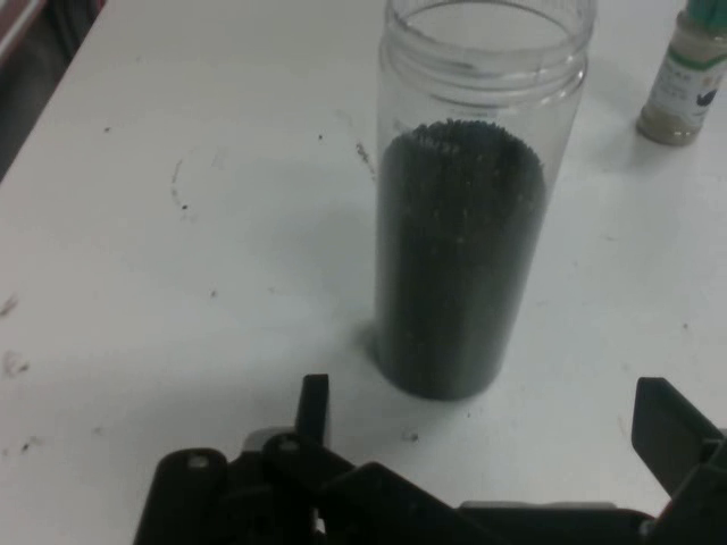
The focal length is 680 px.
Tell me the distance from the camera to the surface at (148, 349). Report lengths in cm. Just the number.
33.7
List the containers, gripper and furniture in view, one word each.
jar, bottle, gripper, table
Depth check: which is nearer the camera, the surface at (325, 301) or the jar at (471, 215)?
jar at (471, 215)
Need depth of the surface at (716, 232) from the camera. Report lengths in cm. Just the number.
39.1
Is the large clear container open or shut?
Open, with no lid on
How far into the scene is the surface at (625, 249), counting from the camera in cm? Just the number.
38.1
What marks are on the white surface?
Dark specks and smudges
